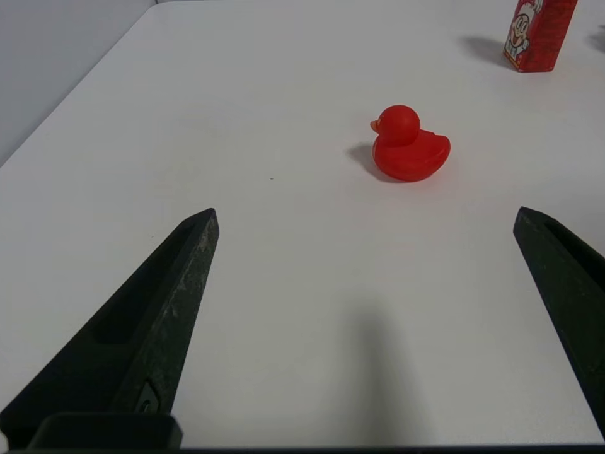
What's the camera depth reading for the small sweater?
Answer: small sweater not visible
camera to the red duck distance pls
Answer: 30.1 cm
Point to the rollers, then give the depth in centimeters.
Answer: not in the image
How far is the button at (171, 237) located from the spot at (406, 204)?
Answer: not visible
